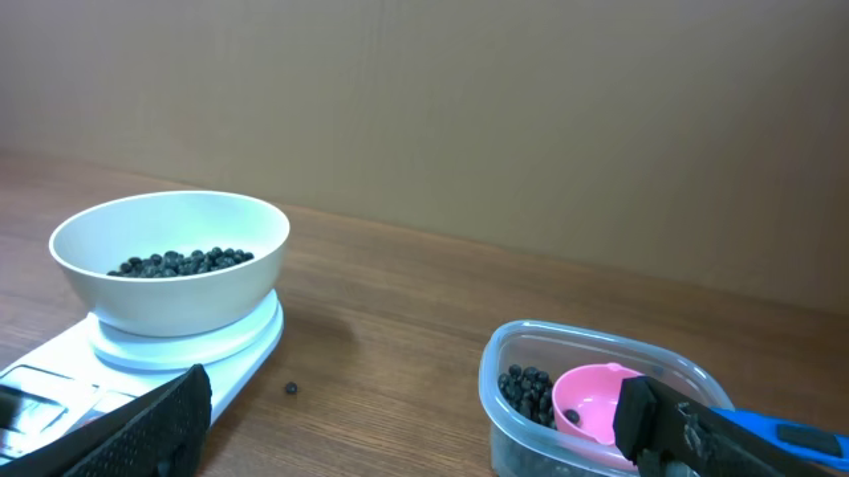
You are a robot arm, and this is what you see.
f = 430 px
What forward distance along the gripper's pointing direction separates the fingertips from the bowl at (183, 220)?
About 30.7 centimetres
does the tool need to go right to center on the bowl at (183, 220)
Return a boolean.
False
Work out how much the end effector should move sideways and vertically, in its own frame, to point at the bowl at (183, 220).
Left: 22.9 centimetres and down: 8.4 centimetres
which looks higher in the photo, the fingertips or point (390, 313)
Point (390, 313)
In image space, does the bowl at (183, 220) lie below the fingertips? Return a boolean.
False
